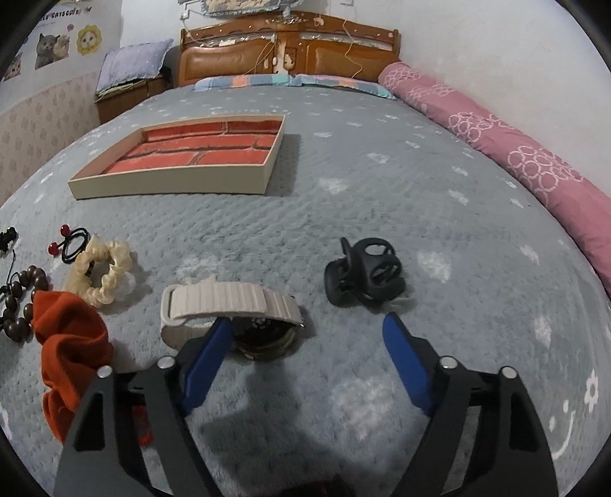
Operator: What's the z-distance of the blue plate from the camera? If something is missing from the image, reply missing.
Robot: missing
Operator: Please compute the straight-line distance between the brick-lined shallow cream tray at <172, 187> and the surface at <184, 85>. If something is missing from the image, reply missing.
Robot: 71.8 in
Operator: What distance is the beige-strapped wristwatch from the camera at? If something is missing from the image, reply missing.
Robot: 4.3 in
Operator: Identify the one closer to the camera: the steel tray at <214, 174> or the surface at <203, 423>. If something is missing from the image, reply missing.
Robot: missing
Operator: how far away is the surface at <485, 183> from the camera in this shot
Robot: 13.8 in
